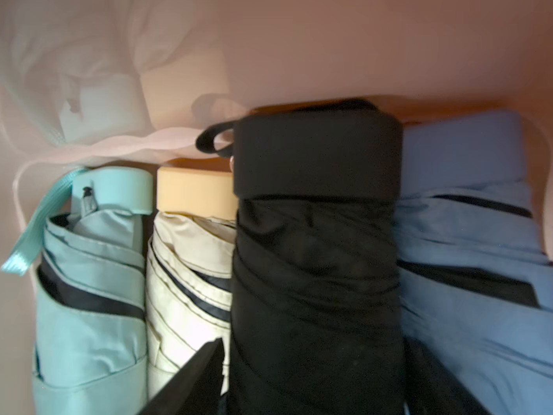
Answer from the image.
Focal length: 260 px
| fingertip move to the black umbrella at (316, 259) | Left: 0.0 centimeters; up: 4.0 centimeters; back: 0.0 centimeters |
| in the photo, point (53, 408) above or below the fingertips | Below |
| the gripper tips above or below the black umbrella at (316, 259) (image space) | Below |
